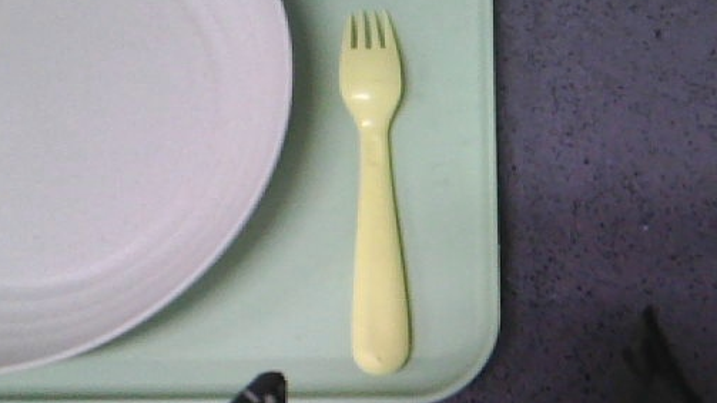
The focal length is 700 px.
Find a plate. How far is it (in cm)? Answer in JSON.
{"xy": [140, 47], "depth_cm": 30.8}
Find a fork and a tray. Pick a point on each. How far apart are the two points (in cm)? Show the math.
Fork: pixel (368, 59), depth ≈ 29.8 cm
Tray: pixel (270, 308), depth ≈ 28.3 cm
Difference in the image plane ≈ 11.1 cm
Depth difference = 29.8 − 28.3 = 1.5 cm
Distance = √(difference in the image plane² + depth difference²) = √(11.1² + 1.5²) = 11.2 cm
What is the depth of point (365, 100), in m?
0.295
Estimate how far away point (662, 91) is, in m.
0.300
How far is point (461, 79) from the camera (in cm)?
30.3
